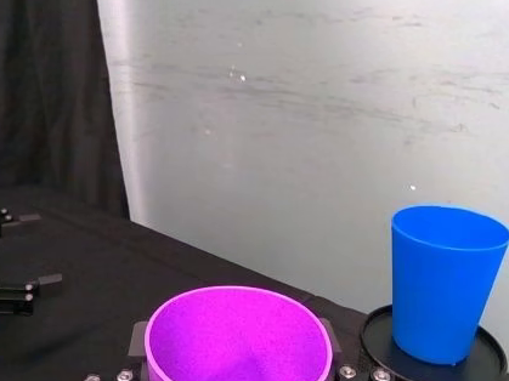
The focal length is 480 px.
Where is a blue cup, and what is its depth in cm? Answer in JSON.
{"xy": [436, 311], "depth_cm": 26.7}
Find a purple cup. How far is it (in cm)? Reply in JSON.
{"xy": [239, 356], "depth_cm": 16.5}
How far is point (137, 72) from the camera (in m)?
1.051
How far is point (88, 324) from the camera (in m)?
0.483
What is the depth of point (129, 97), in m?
1.092
